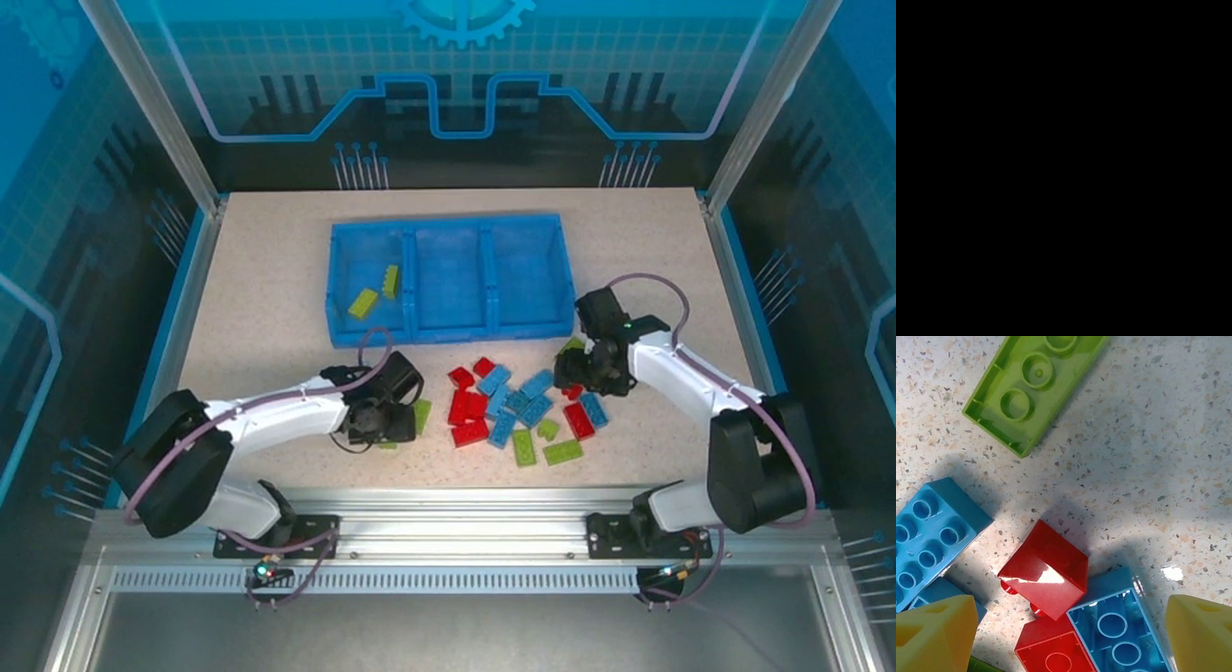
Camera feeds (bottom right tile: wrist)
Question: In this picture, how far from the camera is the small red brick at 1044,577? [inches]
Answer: 4.2 inches or so.

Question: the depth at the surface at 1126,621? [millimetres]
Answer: Looks like 119 millimetres.

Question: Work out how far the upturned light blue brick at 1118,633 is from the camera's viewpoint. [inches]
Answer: Roughly 4.8 inches.

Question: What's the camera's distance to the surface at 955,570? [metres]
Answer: Roughly 0.148 metres.

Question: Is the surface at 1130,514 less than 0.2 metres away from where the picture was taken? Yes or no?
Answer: yes

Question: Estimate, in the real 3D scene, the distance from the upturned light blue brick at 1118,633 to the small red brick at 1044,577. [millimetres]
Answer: About 45 millimetres.

